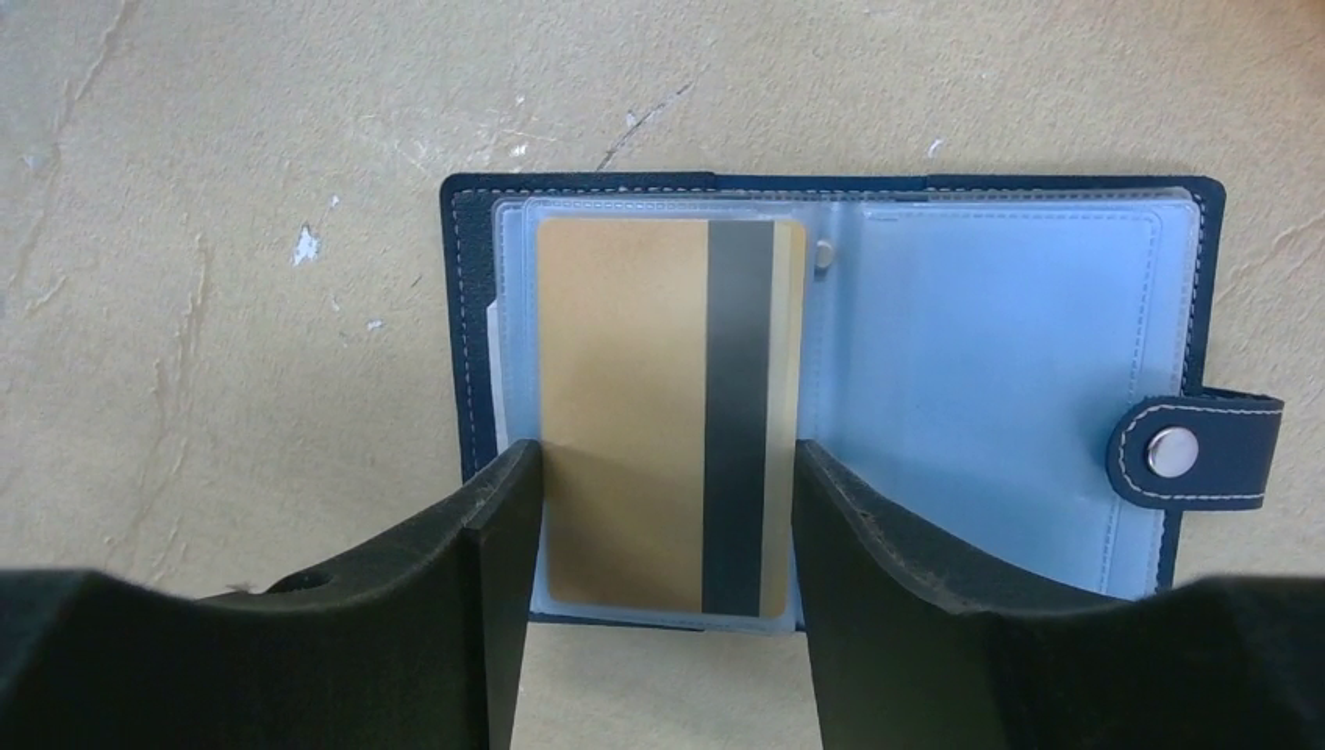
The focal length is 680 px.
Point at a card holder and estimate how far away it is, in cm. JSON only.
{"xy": [1000, 308], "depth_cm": 14.2}
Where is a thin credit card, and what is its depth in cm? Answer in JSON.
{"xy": [669, 292], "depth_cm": 13.5}
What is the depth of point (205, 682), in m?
0.045
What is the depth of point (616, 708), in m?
0.171
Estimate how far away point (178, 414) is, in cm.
16.2
